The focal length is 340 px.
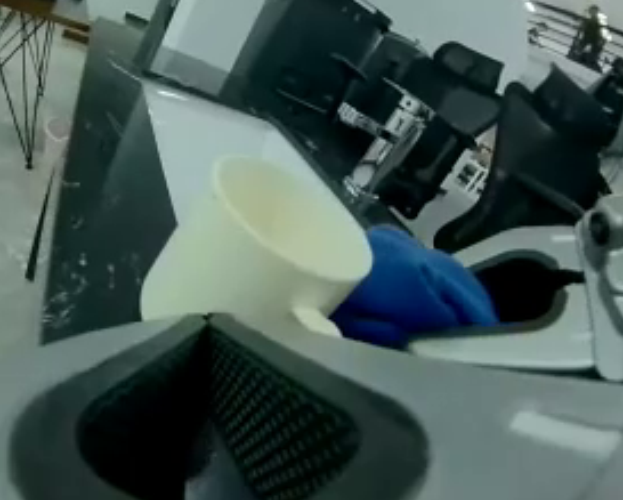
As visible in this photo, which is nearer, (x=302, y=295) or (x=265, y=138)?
(x=302, y=295)

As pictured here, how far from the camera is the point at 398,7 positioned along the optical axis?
2197mm

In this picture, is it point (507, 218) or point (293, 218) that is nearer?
point (293, 218)

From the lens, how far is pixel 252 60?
4.676ft

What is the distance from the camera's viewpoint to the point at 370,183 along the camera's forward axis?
57.3cm

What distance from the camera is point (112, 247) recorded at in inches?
7.41

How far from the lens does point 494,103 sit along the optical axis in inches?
57.59

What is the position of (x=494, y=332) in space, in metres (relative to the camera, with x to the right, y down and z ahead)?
(0.093, 0.044, 0.181)

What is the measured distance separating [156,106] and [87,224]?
0.37 metres

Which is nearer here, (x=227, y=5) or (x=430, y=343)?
(x=430, y=343)

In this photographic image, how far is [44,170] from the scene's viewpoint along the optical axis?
4.194ft

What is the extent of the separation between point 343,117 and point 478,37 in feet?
11.29

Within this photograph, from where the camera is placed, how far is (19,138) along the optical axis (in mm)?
1275

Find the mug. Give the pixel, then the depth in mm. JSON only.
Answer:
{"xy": [254, 243], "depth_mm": 112}

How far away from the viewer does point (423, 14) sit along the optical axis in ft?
7.80

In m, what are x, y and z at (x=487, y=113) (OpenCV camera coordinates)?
(0.821, -0.563, 1.480)

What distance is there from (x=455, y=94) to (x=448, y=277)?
5.532 feet

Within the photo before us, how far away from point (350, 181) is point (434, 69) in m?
1.42
